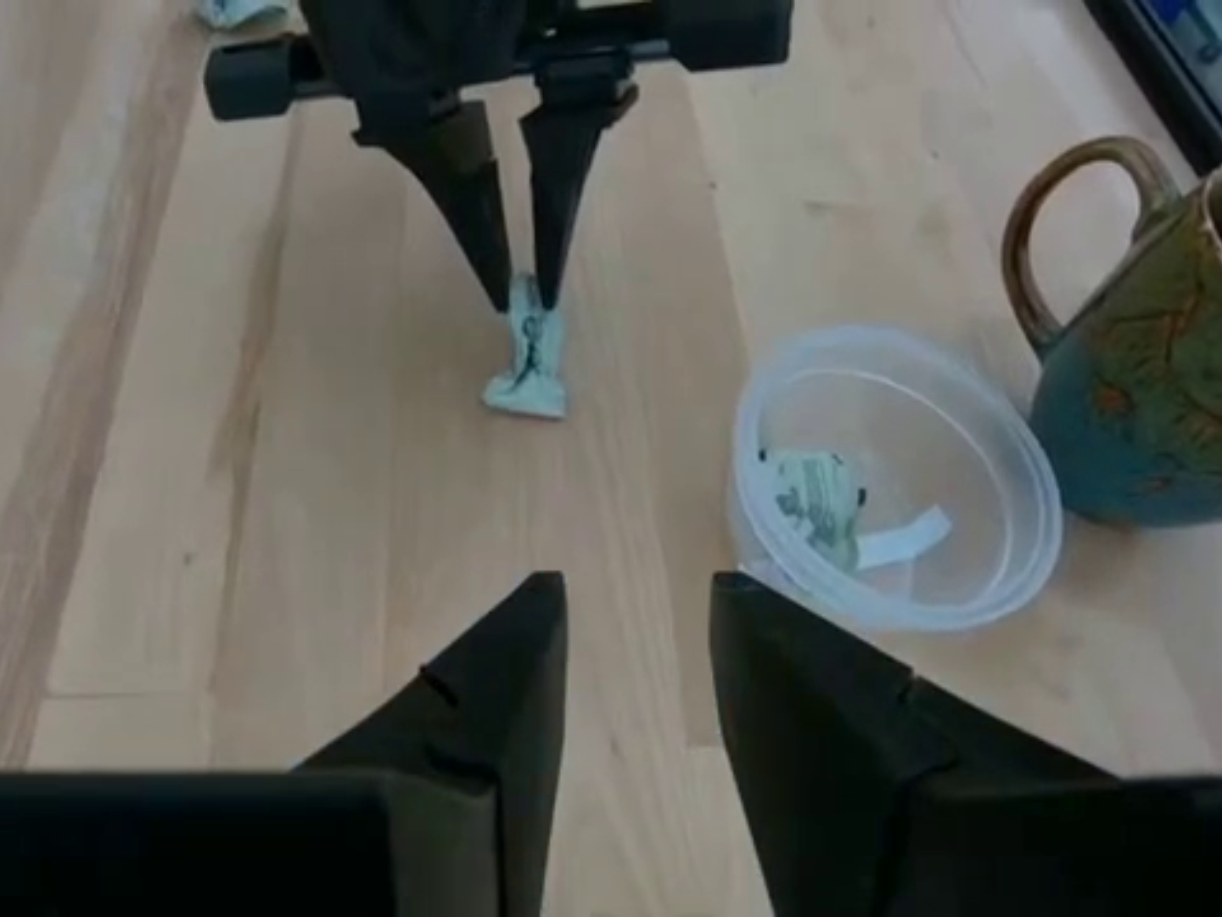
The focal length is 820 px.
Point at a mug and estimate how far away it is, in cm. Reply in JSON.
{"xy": [1197, 406], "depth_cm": 24.7}
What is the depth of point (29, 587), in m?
0.24
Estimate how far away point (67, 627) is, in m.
0.23
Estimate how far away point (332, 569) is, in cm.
25.7
